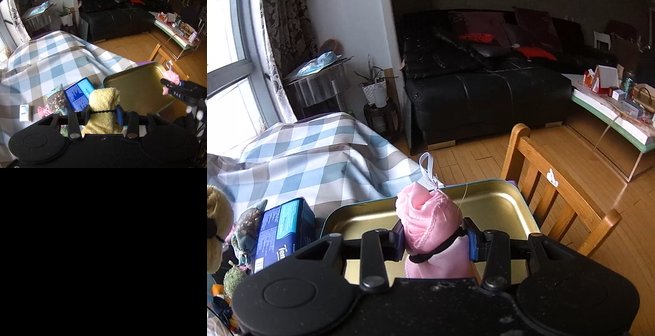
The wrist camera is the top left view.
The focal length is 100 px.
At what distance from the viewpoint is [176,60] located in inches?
40.63

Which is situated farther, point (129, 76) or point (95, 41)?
point (95, 41)

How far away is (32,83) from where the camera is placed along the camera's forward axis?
14.73 inches

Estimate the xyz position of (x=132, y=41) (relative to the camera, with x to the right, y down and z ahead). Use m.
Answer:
(0.382, -0.564, 1.157)

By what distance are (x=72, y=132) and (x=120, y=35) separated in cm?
127.5

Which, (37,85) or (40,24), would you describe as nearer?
(37,85)

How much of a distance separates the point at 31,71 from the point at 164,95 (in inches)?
24.55

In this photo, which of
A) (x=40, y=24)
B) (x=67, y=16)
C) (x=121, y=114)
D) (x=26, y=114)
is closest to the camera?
(x=121, y=114)

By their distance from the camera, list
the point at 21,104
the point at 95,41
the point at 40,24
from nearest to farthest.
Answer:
the point at 21,104
the point at 40,24
the point at 95,41

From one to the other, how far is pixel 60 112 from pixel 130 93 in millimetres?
255

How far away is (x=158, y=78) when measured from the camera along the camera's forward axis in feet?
1.316

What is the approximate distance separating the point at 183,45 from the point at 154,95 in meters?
1.059

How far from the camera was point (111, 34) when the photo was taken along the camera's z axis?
1049mm

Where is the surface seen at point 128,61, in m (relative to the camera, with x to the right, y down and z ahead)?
(0.124, -0.109, 0.463)

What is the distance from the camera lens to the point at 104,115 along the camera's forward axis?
129 mm

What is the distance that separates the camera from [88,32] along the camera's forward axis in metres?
0.936

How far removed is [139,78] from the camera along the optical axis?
397 millimetres

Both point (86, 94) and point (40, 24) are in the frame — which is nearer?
point (86, 94)

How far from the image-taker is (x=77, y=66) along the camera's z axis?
1.405 feet

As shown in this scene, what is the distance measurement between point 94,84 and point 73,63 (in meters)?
0.153

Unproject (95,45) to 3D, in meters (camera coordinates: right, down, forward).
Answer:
(-0.091, -0.461, 1.092)

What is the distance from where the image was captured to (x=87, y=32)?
927mm

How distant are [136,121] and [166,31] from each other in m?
1.445
